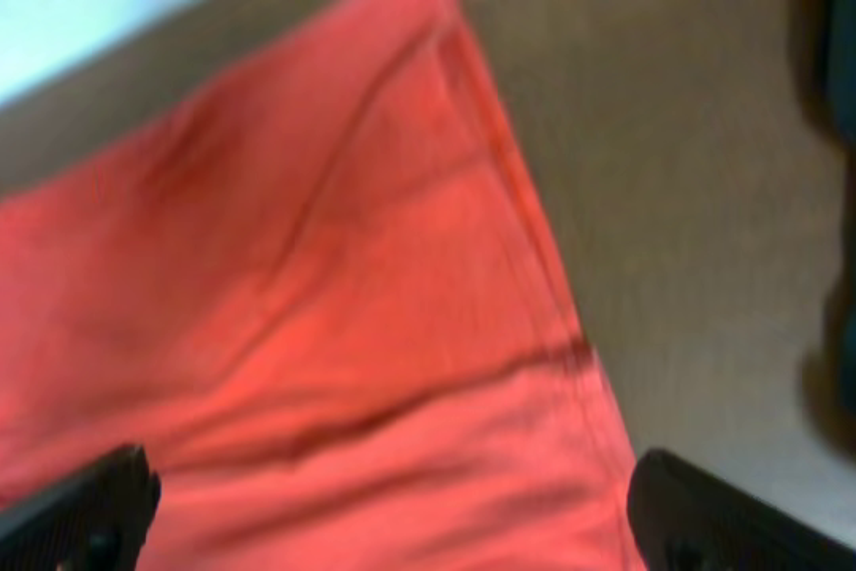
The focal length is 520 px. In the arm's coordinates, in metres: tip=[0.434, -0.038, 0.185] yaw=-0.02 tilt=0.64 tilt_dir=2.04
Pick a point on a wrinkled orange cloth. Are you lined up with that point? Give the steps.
Wrinkled orange cloth: pixel (263, 300)
Where the gripper would land, going straight down: (510, 393)
Error right in the image ≈ -0.159 m
Error up in the image ≈ 0.054 m
Image right, in the arm's axes = (cos(yaw), sin(yaw)) = (cos(-0.02), sin(-0.02)) = (1.000, -0.020)
Image up, in the arm's axes = (-sin(yaw), cos(yaw)) = (0.020, 1.000)
Move = error right × image right + error up × image up = -0.159 × (1.000, -0.020) + 0.054 × (0.020, 1.000) = (-0.158, 0.057) m
New position = tip + move = (0.434, -0.038) + (-0.158, 0.057) = (0.276, 0.019) m
Distance to move = √((-0.158)² + 0.057²) = 0.168 m
Lined up (within 0.02 m)? 0.168 ≥ 0.02, so no
